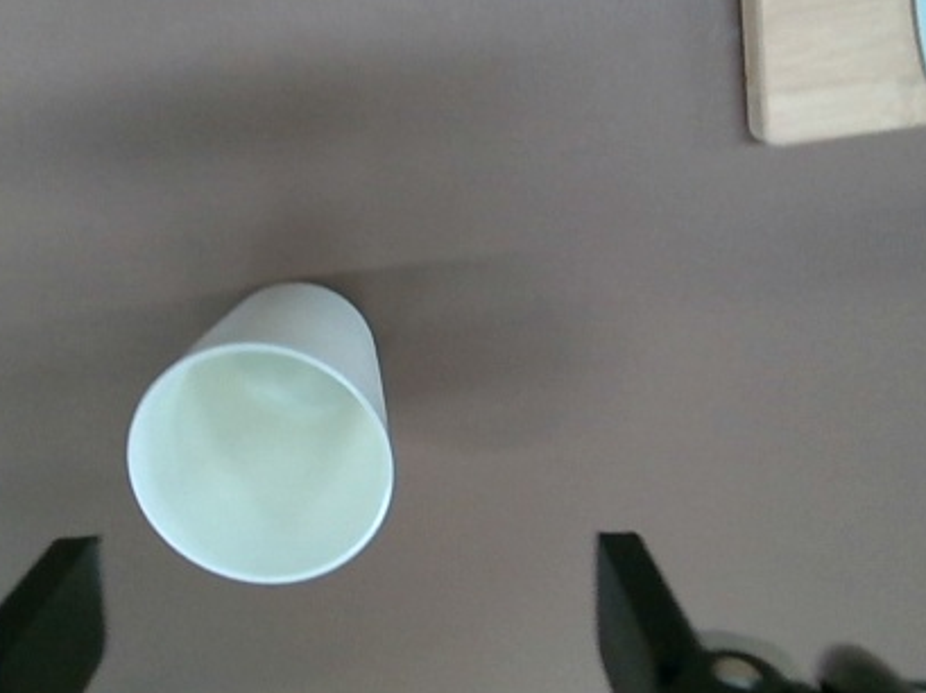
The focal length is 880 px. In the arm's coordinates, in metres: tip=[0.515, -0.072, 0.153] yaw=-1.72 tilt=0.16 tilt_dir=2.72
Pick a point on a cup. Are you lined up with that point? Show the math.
Cup: pixel (261, 465)
Spot straight below the gripper: (390, 280)
Offset right in the image ≈ -0.042 m
Offset up in the image ≈ -0.053 m
Image right, in the arm's axes = (cos(yaw), sin(yaw)) = (cos(-1.72), sin(-1.72)) = (-0.149, -0.989)
Image up, in the arm's axes = (-sin(yaw), cos(yaw)) = (0.989, -0.149)
Move = offset right × image right + offset up × image up = -0.042 × (-0.149, -0.989) + (-0.053) × (0.989, -0.149) = (-0.046, 0.049) m
Target = tip + move = (0.515, -0.072) + (-0.046, 0.049) = (0.469, -0.023) m
Length of the move = √((-0.046)² + 0.049²) = 0.067 m
Lined up (within 0.02 m)? 0.067 ≥ 0.02, so no
